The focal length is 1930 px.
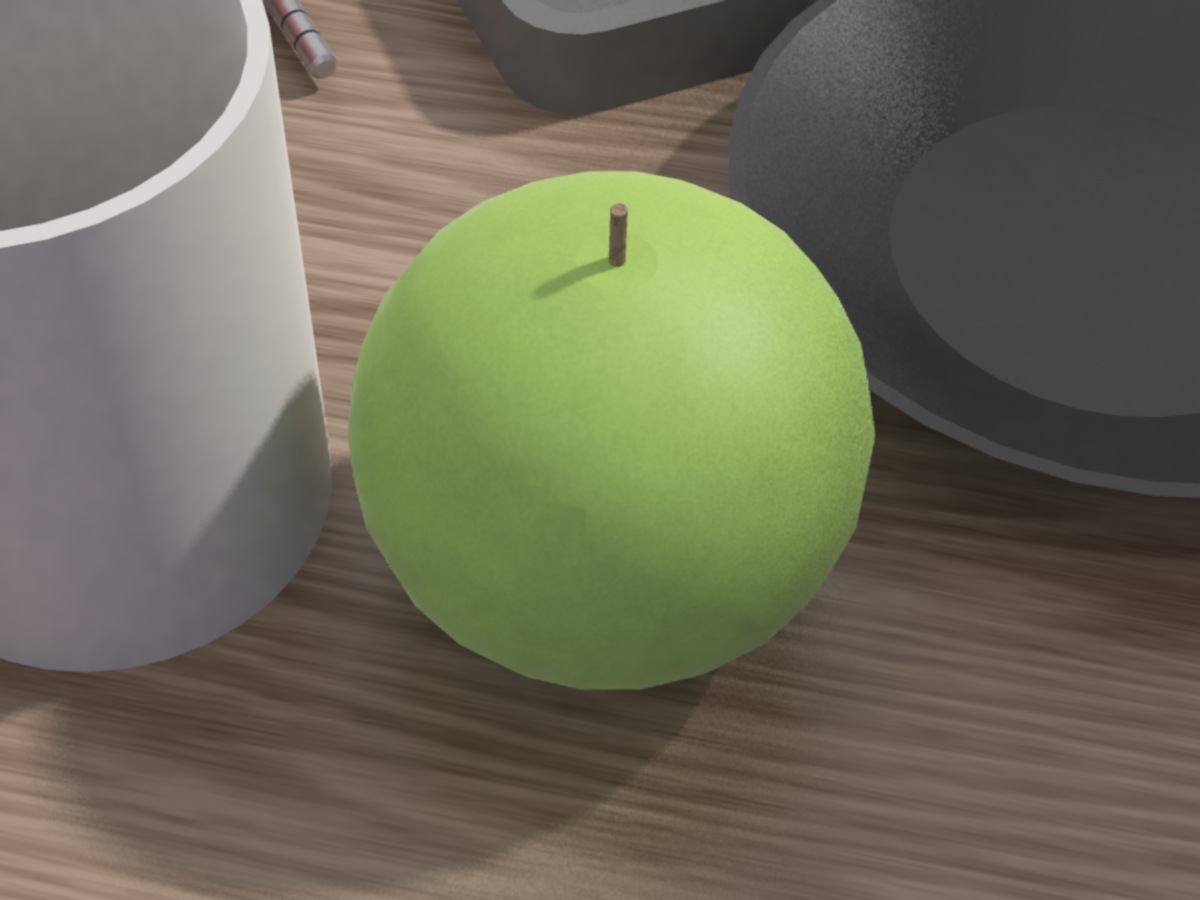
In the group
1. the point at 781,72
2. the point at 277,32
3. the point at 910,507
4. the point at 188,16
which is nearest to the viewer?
the point at 188,16

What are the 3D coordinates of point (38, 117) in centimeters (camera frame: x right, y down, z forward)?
(-9.4, -5.6, 32.2)

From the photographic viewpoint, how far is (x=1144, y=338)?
0.368 m

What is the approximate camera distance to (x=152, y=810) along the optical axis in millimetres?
305

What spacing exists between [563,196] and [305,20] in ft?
0.488

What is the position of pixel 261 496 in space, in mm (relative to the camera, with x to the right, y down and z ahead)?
(-55, 8, 311)

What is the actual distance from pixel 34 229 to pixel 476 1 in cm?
19.1

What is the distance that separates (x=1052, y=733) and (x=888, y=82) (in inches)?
5.89

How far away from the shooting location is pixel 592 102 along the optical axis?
0.409 meters

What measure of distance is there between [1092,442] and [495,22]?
15.7 cm

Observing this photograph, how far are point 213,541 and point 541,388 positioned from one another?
2.77 inches

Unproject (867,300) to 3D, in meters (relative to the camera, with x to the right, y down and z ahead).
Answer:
(0.051, -0.028, 0.365)

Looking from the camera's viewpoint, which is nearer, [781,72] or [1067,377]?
[1067,377]

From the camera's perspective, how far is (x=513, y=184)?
39.7 cm

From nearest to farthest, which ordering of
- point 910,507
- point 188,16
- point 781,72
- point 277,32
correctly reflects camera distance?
1. point 188,16
2. point 910,507
3. point 781,72
4. point 277,32

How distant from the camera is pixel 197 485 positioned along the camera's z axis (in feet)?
0.970

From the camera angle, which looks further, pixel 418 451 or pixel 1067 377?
pixel 1067 377

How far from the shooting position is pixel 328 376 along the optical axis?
0.363m

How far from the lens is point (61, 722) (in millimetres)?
315

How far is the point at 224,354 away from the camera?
0.282 m

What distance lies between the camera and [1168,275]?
37.8 centimetres

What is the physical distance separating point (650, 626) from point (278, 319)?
7.4 centimetres
